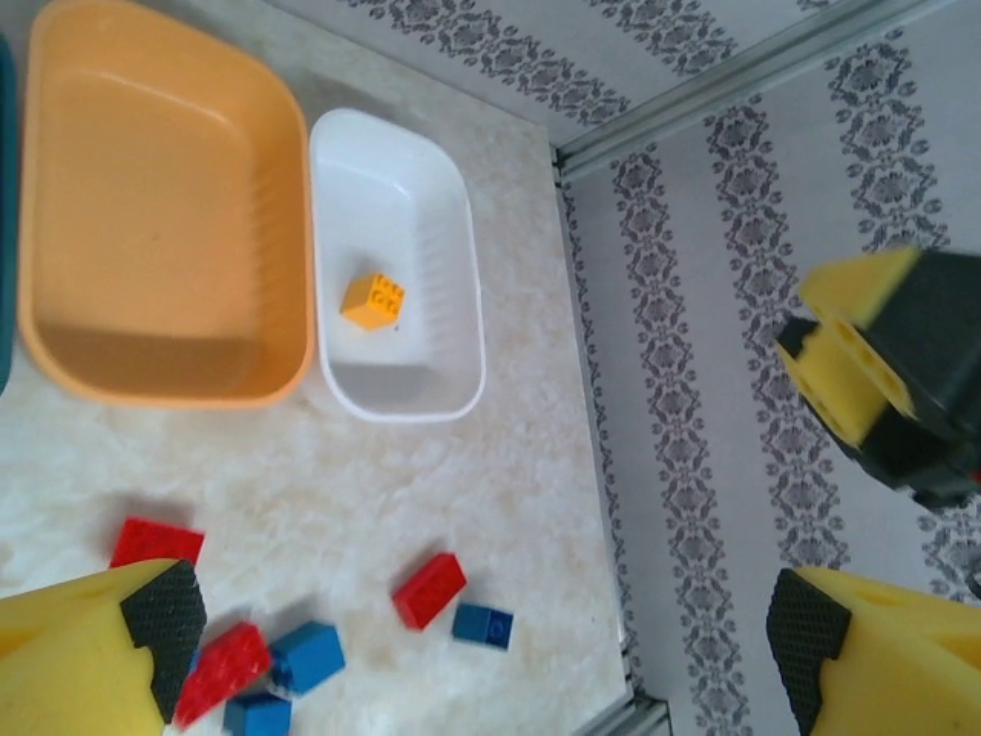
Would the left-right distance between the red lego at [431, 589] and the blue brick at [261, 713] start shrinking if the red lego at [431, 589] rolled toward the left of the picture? yes
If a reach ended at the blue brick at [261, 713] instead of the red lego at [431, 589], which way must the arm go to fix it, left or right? right
